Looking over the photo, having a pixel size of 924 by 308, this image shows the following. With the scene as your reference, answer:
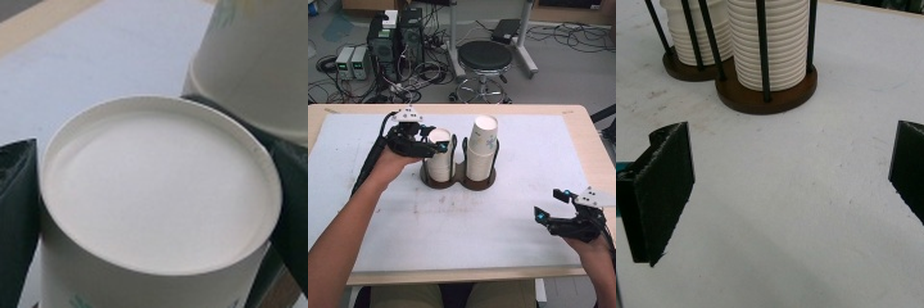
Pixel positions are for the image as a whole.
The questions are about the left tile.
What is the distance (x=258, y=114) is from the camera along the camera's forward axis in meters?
0.158

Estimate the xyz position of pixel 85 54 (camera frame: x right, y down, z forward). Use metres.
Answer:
(-0.067, -0.095, 0.401)

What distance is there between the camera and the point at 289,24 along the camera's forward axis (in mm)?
140

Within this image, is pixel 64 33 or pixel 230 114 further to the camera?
pixel 64 33

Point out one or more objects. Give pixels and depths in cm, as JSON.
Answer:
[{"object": "top cup", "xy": [154, 187], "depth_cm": 9.7}]

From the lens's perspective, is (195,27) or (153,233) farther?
(195,27)

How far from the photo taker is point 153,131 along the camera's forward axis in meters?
0.114

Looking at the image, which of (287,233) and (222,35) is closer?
(287,233)

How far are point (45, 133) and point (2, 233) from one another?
0.251 metres

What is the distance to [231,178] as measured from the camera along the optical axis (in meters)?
0.102

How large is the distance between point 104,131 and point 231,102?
2.64 inches

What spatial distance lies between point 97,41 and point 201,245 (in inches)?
14.44

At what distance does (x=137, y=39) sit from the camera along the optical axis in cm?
43.4

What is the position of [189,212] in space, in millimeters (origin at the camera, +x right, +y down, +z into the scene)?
(8, 13, 93)

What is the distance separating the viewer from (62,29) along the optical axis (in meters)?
0.430

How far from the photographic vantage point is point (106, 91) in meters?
0.364

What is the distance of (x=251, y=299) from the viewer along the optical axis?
0.147 m

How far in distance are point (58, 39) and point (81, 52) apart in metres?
0.033
